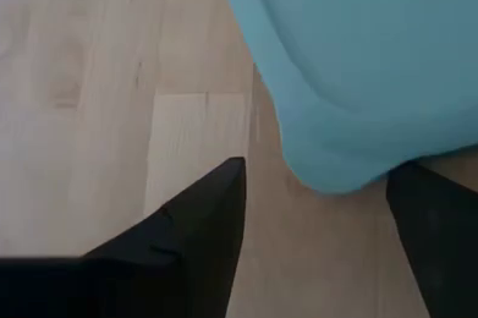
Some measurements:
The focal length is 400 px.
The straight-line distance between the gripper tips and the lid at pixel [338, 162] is 0.7 cm.
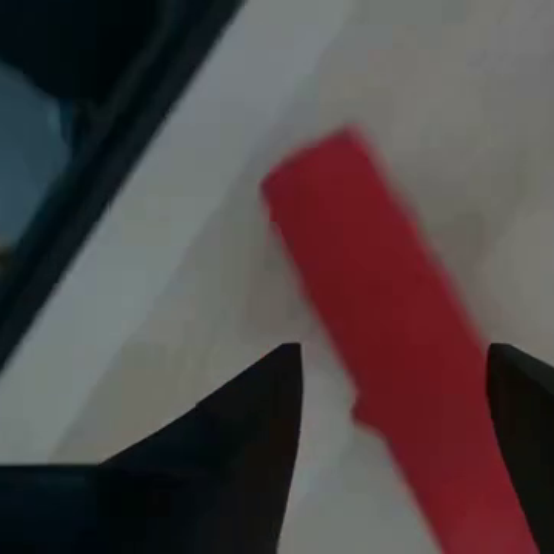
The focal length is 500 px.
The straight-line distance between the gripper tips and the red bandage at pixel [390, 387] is 4.0 cm.
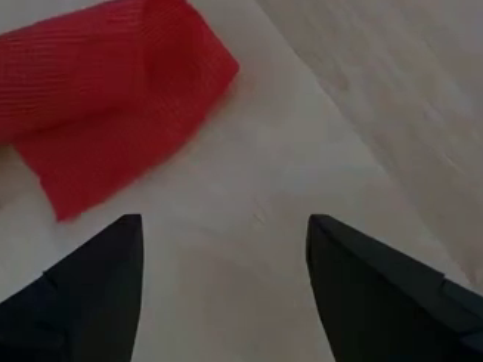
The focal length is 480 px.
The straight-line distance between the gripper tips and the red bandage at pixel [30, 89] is 10.8 cm.
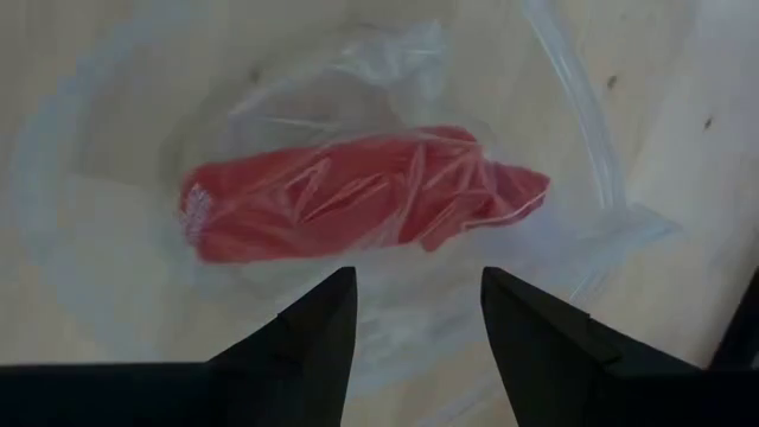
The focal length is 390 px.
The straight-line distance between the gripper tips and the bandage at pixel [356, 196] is 6.4 cm.
